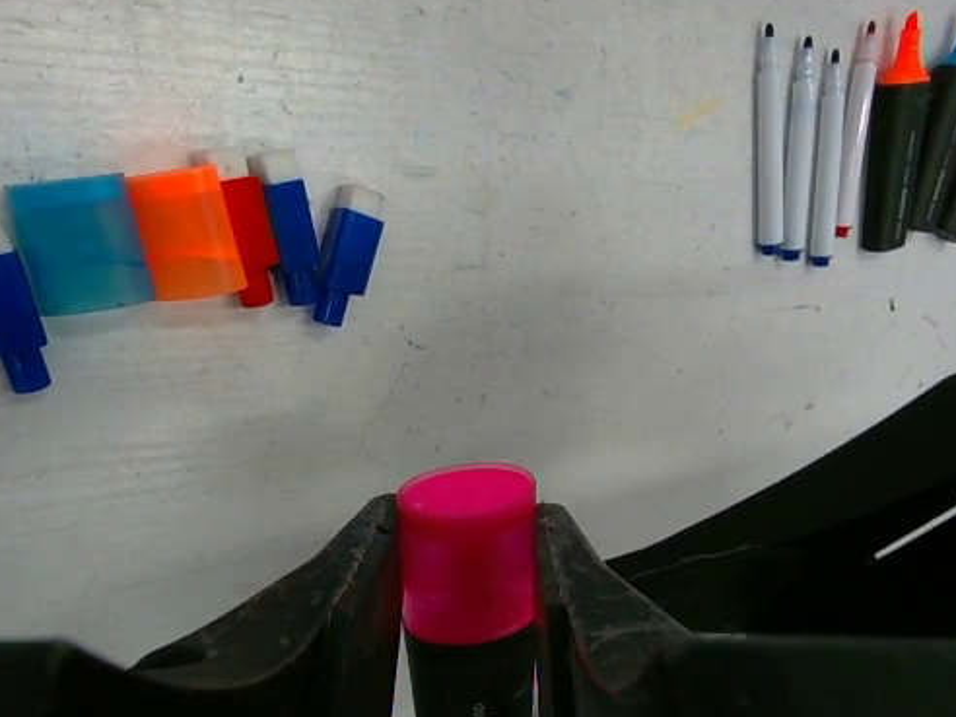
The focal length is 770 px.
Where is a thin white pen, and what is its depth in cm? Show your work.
Pixel: (805, 96)
Edges: (794, 260), (808, 37)
Span in pixels = sqrt((808 - 794)^2 + (260 - 37)^2) = 223 px
Physical span ≈ 8.7 cm
Distance = focal length * physical span / span in pixels = 770 * 8.7 / 223 = 30.0 cm
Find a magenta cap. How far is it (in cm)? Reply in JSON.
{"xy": [467, 513], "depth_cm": 13.6}
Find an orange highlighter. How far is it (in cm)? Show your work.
Pixel: (904, 90)
Edges: (870, 127), (922, 136)
Span in pixels = sqrt((922 - 870)^2 + (136 - 127)^2) = 53 px
Physical span ≈ 2.4 cm
Distance = focal length * physical span / span in pixels = 770 * 2.4 / 53 = 34.9 cm
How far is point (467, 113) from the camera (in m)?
0.23
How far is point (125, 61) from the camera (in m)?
0.18
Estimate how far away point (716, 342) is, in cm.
32.5
